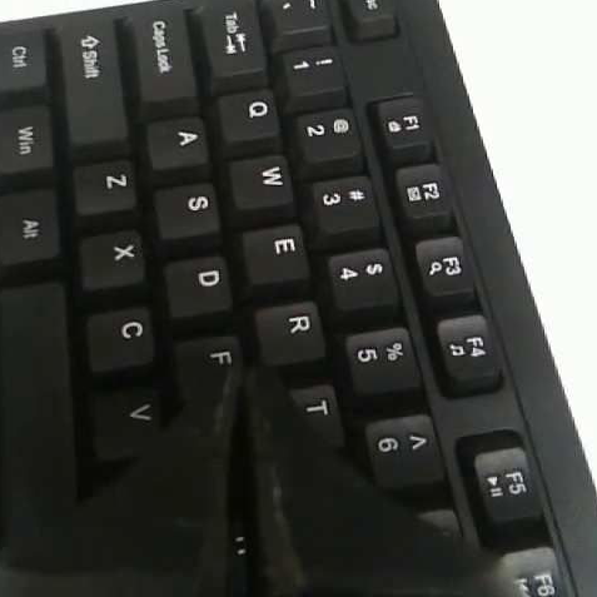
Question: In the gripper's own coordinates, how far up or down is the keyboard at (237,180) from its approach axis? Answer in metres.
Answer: 0.041 metres up

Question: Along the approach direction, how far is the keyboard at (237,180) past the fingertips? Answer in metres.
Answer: around 0.050 metres

